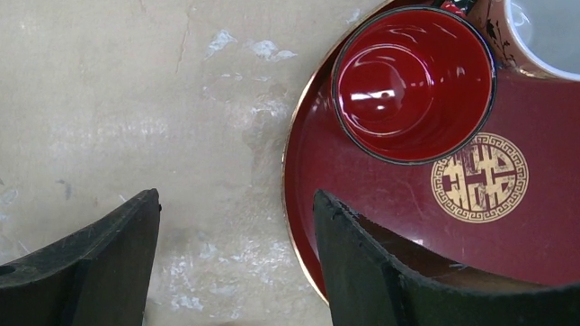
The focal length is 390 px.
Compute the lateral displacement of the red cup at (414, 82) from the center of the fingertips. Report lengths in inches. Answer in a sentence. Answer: The lateral shift required before the jaws line up with the red cup at (414, 82) is 5.3 in right.
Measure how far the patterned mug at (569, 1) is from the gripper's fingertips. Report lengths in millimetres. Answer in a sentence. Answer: From the end effector fingertips to the patterned mug at (569, 1) it is 242 mm.
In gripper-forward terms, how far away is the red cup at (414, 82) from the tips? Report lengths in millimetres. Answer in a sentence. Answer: Measured along the approach axis, the fingertips are short of the red cup at (414, 82) by 155 mm.
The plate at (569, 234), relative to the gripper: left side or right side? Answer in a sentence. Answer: The plate at (569, 234) lies to the gripper's right.
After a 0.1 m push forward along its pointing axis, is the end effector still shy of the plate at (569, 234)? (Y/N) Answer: N
